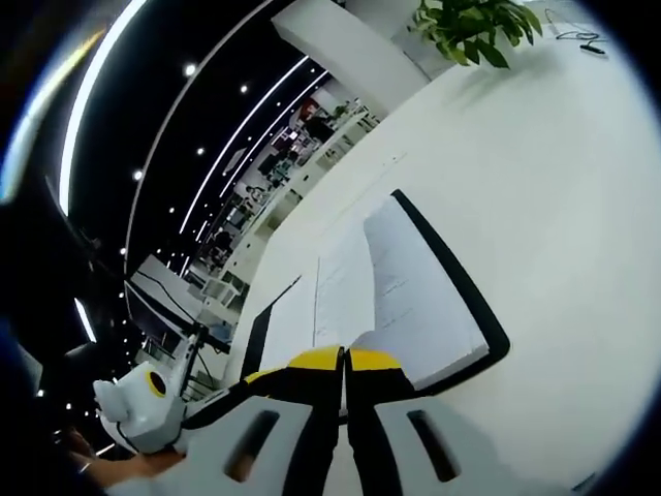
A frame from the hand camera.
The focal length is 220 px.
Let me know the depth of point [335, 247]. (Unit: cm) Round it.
Depth: 41 cm.

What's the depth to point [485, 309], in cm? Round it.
Depth: 14 cm.

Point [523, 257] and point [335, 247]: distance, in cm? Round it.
Around 32 cm.

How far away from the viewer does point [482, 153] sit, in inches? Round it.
About 9 in from the camera.

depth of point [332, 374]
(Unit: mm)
79 mm, roughly.

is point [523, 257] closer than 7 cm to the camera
No.

